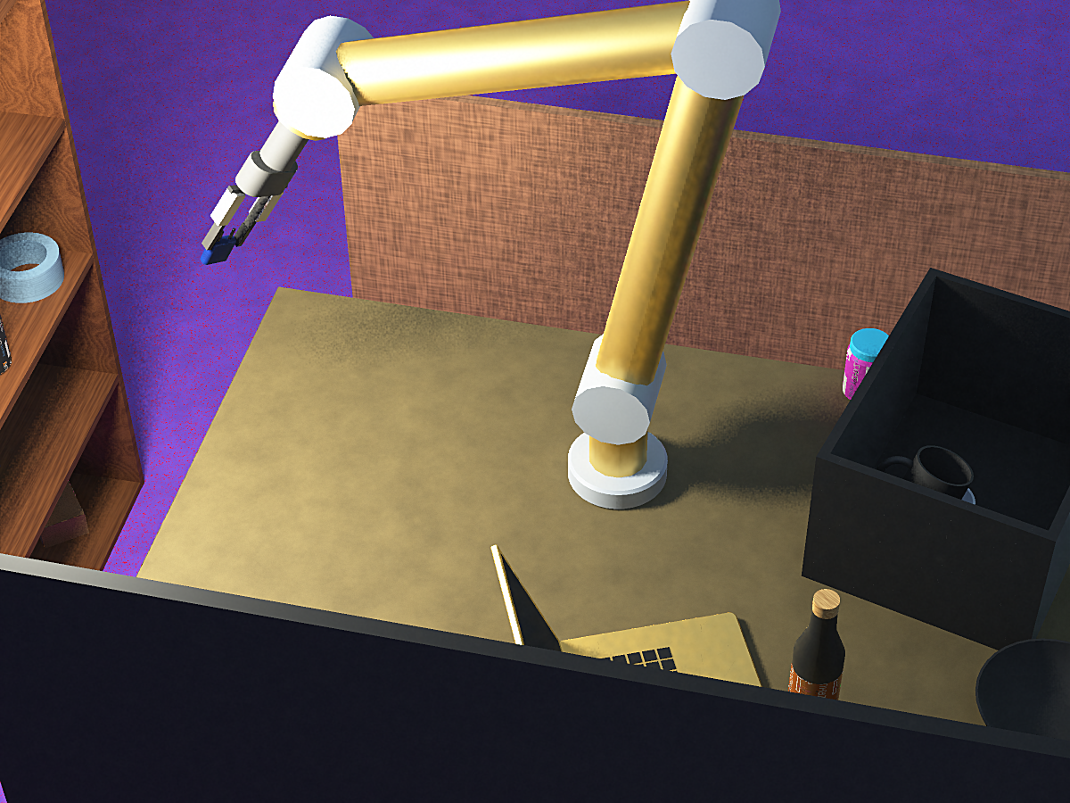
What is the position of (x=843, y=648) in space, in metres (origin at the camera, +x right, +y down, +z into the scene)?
(0.356, 0.285, 2.335)

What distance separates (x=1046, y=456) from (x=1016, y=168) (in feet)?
1.630

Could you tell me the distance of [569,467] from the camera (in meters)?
2.713

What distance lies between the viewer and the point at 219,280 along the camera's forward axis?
13.090 ft

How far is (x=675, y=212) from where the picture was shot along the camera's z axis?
92.87 inches

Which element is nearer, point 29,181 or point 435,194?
point 29,181

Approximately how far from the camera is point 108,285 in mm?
3983

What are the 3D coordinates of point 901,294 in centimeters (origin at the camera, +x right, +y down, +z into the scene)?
(58.2, -16.9, 321.4)

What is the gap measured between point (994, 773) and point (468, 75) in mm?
988

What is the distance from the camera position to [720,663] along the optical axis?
8.181 feet

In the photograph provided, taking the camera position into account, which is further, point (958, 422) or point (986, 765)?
point (958, 422)

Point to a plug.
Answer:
(219,249)

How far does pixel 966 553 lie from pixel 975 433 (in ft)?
1.275

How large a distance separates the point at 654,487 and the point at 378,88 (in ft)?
2.184

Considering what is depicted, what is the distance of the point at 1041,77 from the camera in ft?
14.632

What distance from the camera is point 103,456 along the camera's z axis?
3546 millimetres

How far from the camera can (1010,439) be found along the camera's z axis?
2.781 metres

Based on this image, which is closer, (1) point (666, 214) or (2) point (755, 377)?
(1) point (666, 214)
